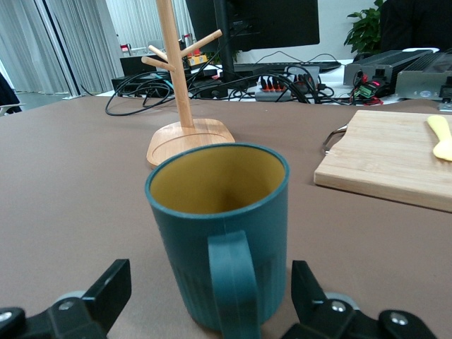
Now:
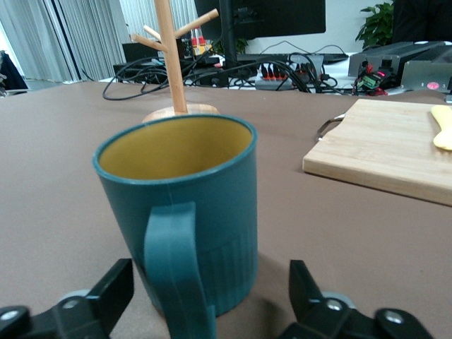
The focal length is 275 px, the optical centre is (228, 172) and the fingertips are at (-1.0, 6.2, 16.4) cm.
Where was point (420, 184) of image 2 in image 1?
[426, 194]
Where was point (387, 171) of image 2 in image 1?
[394, 183]
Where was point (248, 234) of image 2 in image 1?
[282, 253]
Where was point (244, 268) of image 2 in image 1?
[277, 283]
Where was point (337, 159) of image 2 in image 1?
[347, 172]
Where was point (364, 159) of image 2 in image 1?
[371, 172]
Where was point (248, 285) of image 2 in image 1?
[280, 298]
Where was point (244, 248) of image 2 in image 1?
[279, 266]
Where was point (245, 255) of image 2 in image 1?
[279, 272]
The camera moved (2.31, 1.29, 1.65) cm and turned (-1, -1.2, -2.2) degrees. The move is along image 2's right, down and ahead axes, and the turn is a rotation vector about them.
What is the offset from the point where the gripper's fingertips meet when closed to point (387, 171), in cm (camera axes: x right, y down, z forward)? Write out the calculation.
In image 1: (394, 183)
Lens distortion: small
Without the rotation = (394, 183) rotated by (1, 1.2, 2.2) degrees = (401, 185)
Disparity in x = 401 - 387 = 14 px
Pixels from centre = 401 - 228 = 173 px
Depth = (focal length × move right - pixels from centre × move ahead) / disparity = (275 × 2.31 - 173 × 1.65) / 14 = (635.25 - 285.45) / 14 = 349.8 / 14 = 25.0 cm
Right of the camera = (x - centre x) × depth / focal length = (387 - 228) × 25.0 / 275 = 14.5 cm
Down from the camera = (y - centre y) × depth / focal length = (171 - 172) × 25.0 / 275 = -0.1 cm
From the fingertips = (right, down, depth) - fingertips = (14.5, -0.1, 25.0) - (-1.0, 6.2, 16.4) = (15.5, -6.3, 8.6) cm
Between the fingers? no
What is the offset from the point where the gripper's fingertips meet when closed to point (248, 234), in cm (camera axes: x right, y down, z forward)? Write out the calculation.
In image 1: (282, 253)
Lens distortion: small
Without the rotation = (282, 253) rotated by (1, 1.2, 2.2) degrees = (285, 250)
Disparity in x = 285 - 248 = 37 px
Pixels from centre = 285 - 228 = 57 px
Depth = (focal length × move right - pixels from centre × move ahead) / disparity = (275 × 2.31 - 57 × 1.65) / 37 = (635.25 - 94.05) / 37 = 541.2 / 37 = 14.6 cm
Right of the camera = (x - centre x) × depth / focal length = (248 - 228) × 14.6 / 275 = 1.1 cm
Down from the camera = (y - centre y) × depth / focal length = (234 - 172) × 14.6 / 275 = 3.3 cm
From the fingertips = (right, down, depth) - fingertips = (1.1, 3.3, 14.6) - (-1.0, 6.2, 16.4) = (2.1, -2.9, -1.8) cm
Between the fingers? no
